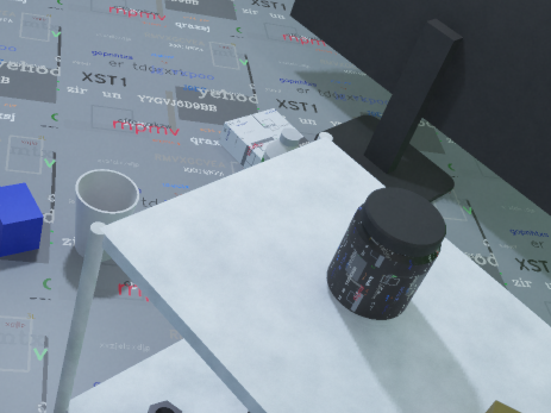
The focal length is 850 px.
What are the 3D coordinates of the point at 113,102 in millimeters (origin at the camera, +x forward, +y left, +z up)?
(1411, 272, 174)

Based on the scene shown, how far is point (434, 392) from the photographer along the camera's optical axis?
0.74 meters

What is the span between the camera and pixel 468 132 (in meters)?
1.36

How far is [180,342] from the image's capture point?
41.92 inches

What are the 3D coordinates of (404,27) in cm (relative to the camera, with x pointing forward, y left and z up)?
(138.1, -20.5, 28.6)

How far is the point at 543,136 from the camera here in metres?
1.28

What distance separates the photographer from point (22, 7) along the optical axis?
153.9 centimetres

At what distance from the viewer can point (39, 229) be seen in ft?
3.62

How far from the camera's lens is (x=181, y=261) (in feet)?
2.51

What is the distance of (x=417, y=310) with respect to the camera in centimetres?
80.9

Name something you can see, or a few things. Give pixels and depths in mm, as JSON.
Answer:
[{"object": "monitor", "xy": [489, 47], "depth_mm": 1290}]
